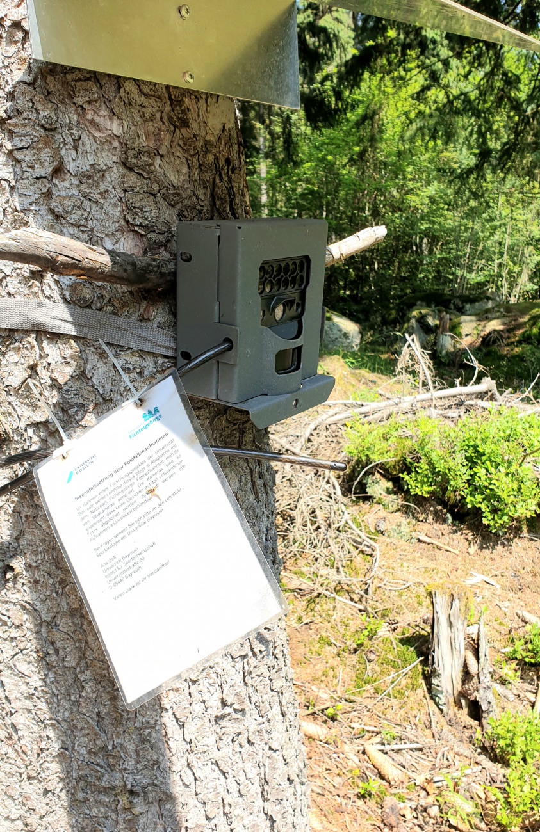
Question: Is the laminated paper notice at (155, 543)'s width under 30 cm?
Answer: Yes.

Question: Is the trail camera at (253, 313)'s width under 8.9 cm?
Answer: No.

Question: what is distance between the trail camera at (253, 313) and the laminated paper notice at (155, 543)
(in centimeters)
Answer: Roughly 20.4 cm.

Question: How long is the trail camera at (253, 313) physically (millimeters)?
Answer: Approximately 174 mm.

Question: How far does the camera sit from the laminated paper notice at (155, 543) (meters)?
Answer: Roughly 0.723 m.

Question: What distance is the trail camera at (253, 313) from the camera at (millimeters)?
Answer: I'd estimate 768 mm.

